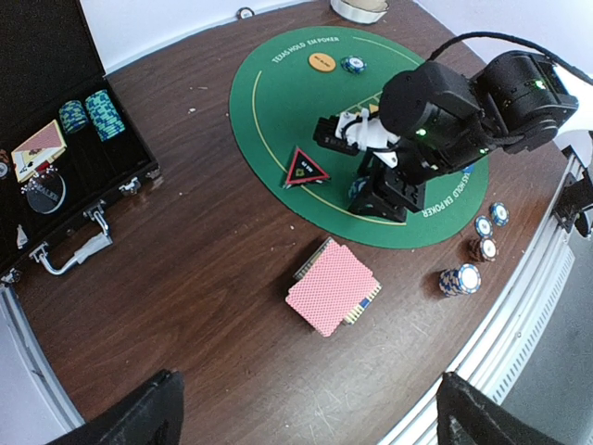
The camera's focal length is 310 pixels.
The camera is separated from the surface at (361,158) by 0.46 meters.
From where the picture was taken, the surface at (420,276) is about 0.41 meters away.
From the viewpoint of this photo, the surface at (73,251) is 0.33 meters away.
